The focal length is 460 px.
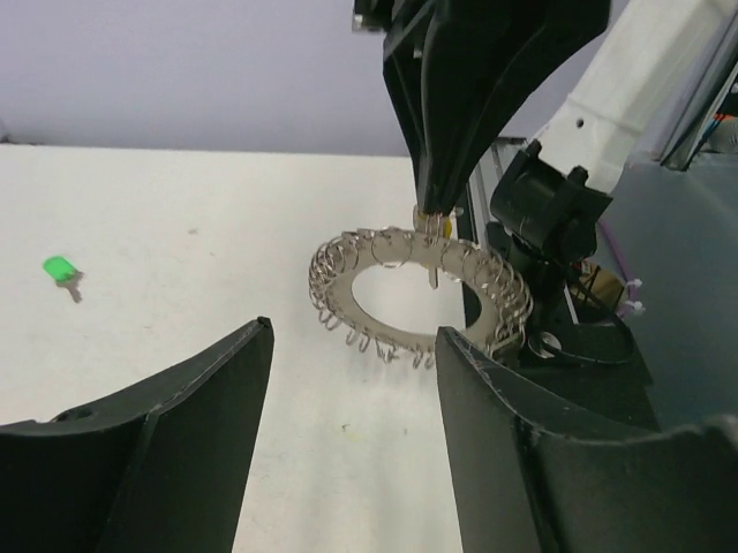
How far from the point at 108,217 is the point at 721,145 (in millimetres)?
848

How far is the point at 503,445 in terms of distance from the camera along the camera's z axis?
7.2 centimetres

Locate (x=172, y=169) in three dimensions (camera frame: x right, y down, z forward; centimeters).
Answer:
(-27.4, -15.8, 63.5)

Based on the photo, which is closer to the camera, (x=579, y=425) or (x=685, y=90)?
(x=579, y=425)

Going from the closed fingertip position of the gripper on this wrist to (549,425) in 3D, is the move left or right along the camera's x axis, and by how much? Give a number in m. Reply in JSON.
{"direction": "right", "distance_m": 0.033}

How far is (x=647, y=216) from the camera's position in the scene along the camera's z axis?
22.20 inches

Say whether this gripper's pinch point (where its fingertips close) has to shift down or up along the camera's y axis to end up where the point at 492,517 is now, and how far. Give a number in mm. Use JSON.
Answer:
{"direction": "down", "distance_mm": 24}

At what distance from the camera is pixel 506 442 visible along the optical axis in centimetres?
7.0

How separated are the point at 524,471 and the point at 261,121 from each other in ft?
2.30

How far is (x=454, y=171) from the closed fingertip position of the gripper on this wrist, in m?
0.10

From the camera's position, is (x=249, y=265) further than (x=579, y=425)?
Yes

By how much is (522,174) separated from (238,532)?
0.35 meters

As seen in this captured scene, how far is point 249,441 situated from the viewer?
4.90 inches

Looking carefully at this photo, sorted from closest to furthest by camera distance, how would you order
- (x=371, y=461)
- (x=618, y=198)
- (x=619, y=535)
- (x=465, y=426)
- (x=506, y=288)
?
(x=619, y=535) < (x=465, y=426) < (x=506, y=288) < (x=371, y=461) < (x=618, y=198)

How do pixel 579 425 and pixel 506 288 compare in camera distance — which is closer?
pixel 579 425

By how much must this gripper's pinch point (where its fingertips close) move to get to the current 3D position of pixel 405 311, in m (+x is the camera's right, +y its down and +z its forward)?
(0.044, 0.013, 0.307)

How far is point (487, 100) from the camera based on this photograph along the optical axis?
6.87 inches

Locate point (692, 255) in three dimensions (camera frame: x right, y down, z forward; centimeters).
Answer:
(37.5, -3.1, 51.5)

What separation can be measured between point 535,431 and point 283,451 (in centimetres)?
32.6

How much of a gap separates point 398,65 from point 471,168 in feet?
0.18

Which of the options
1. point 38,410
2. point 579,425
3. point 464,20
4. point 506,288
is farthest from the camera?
point 38,410

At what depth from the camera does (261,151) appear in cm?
71.9

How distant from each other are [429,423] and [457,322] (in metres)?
0.11

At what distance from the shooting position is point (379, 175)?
0.62 m

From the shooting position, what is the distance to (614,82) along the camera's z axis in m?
0.33

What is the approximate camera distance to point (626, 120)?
333 mm

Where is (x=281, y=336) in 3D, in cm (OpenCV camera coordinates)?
(-8.1, 5.3, 43.5)
